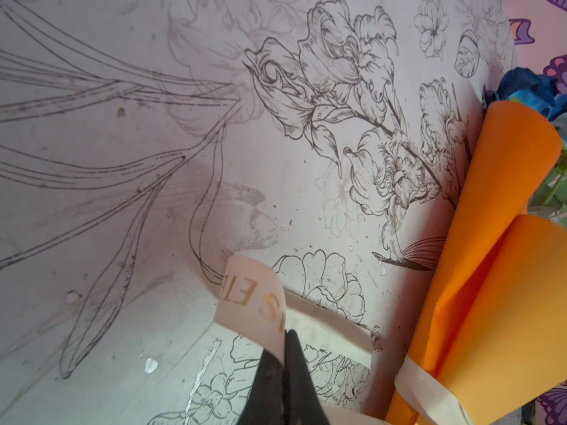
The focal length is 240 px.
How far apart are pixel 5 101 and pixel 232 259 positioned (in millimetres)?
100

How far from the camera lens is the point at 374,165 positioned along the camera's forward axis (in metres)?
0.189

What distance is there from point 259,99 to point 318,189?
63 mm

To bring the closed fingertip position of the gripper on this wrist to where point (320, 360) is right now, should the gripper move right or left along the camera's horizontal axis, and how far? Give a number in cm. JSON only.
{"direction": "right", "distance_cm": 2.7}

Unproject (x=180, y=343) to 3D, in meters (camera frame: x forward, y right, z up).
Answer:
(0.118, -0.050, -0.059)

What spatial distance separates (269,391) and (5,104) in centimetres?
12.2

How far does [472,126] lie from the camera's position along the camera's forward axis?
0.283 m

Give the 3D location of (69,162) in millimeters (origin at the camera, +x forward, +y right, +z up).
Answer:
(90, -82, 18)

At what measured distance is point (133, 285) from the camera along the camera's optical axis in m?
0.105

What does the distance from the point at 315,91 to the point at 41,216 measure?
147 mm

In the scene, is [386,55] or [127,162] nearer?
[127,162]

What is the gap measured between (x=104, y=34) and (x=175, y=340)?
0.418ft

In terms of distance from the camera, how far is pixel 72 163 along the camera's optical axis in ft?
0.298

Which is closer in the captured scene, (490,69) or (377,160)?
(377,160)

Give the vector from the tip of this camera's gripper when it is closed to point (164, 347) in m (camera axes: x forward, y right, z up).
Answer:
(0.019, -0.055, -0.010)

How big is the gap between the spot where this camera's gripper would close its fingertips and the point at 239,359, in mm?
55

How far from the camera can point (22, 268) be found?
8.6 cm

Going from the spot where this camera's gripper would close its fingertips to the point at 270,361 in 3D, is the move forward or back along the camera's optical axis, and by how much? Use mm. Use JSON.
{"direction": "back", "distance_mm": 20}

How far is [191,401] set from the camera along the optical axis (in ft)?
0.402

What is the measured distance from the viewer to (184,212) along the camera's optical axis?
114mm

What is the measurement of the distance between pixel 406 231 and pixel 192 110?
7.80 inches

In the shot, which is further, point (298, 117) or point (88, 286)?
point (298, 117)

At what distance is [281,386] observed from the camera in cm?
6.8

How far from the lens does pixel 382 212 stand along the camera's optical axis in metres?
0.198

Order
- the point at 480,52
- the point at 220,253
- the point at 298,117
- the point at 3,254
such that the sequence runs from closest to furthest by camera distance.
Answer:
the point at 3,254
the point at 220,253
the point at 298,117
the point at 480,52

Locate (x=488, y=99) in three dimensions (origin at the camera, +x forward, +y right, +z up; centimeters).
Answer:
(29.8, 25.7, 13.3)

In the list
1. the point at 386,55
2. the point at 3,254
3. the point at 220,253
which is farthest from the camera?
the point at 386,55
